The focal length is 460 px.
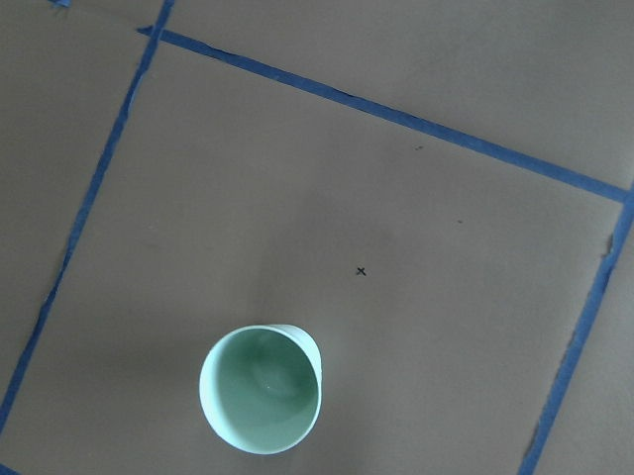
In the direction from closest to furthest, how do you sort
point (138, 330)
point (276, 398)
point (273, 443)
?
point (273, 443) < point (276, 398) < point (138, 330)

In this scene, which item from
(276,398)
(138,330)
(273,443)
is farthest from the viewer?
(138,330)

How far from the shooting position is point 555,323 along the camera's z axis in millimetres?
336

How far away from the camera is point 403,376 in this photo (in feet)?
1.141

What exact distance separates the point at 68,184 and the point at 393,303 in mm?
290

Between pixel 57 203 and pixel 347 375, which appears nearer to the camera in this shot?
pixel 347 375

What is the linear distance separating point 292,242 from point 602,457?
0.902 feet

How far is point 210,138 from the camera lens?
0.376m

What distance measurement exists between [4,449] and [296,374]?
0.263 m

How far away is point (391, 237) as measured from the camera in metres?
0.354

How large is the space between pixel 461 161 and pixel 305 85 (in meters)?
0.137

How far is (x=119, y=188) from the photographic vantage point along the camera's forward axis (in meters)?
0.384

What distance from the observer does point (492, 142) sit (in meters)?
0.348

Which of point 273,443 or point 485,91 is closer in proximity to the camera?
point 273,443

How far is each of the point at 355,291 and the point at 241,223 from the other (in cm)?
10.6

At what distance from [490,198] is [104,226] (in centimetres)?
31.3

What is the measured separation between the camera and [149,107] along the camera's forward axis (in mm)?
384

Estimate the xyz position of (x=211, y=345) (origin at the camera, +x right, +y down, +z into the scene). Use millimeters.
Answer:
(-86, 88, 367)

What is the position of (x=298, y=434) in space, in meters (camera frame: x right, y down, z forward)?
(-0.012, 0.121, 0.279)

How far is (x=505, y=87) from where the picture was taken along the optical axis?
1.144 ft

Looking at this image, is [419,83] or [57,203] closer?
[419,83]

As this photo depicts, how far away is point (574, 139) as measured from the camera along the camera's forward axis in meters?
0.341

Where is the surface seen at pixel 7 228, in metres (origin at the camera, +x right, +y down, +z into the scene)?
(-0.269, -0.007, 0.396)
